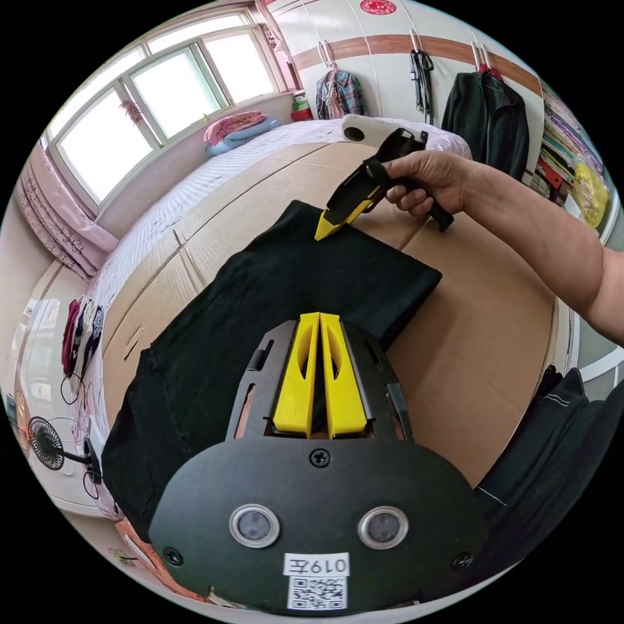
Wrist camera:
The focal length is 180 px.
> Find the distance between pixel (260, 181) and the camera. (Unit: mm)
~570 mm.
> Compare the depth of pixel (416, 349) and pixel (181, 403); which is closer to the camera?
Pixel (416, 349).
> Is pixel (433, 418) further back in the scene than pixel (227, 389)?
No.
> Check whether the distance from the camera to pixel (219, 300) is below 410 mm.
Yes.
